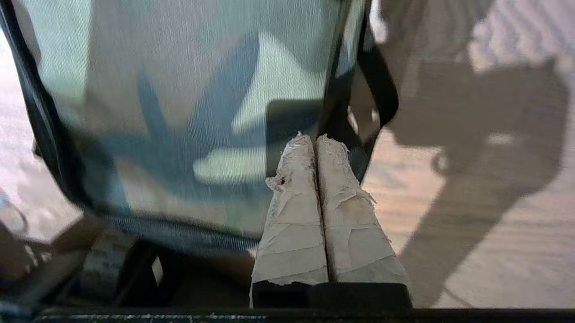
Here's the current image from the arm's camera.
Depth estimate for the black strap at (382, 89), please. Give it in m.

That's 0.308 m.

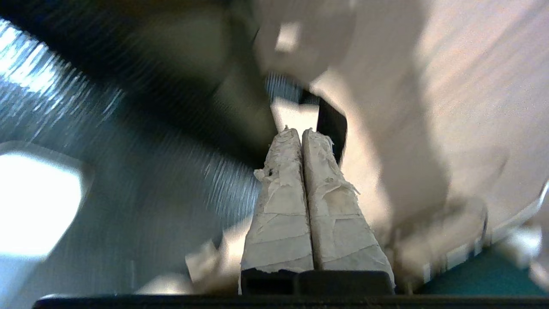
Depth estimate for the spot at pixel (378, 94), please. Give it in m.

That's 0.293 m.

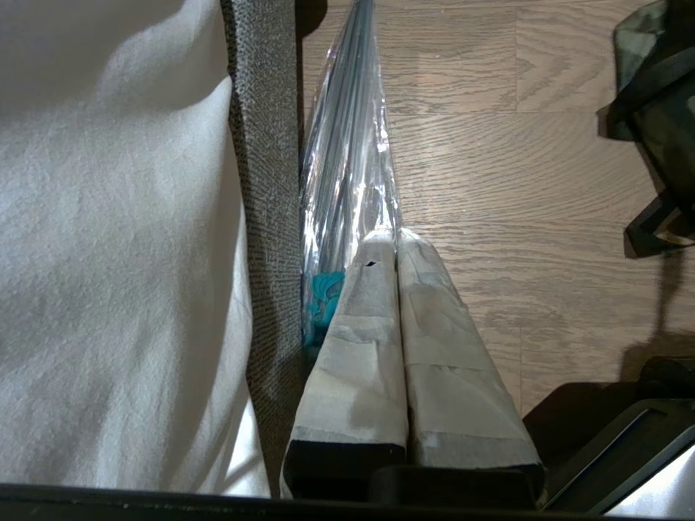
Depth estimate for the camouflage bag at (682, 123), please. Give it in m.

That's 0.499 m.

